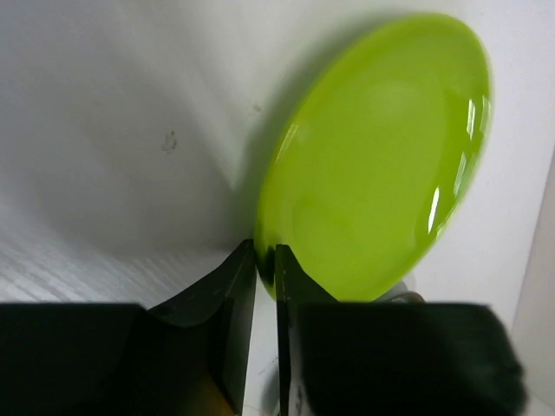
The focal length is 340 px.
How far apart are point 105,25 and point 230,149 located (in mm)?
52

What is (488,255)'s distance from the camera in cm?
35.9

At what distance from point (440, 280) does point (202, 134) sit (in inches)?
10.93

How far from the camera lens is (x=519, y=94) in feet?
0.762

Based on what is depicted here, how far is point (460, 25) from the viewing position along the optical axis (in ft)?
0.497

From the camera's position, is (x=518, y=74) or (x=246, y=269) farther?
(x=518, y=74)

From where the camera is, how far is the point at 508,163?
0.277 meters

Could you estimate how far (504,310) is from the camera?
1.777ft

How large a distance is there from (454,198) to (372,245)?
71mm

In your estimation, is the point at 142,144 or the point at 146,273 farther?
the point at 146,273

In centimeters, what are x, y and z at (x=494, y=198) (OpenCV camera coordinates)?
(19.0, -1.1, 29.6)

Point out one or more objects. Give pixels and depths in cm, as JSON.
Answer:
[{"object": "lime green plate", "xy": [381, 165], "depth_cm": 17.3}]

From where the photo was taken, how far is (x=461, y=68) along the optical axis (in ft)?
0.557

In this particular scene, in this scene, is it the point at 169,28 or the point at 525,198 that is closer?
the point at 169,28

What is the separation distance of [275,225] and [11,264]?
0.300ft

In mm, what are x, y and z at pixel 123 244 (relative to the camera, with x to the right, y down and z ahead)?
(-53, 12, 116)

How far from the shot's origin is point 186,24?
0.096m

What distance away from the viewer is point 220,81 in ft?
0.360
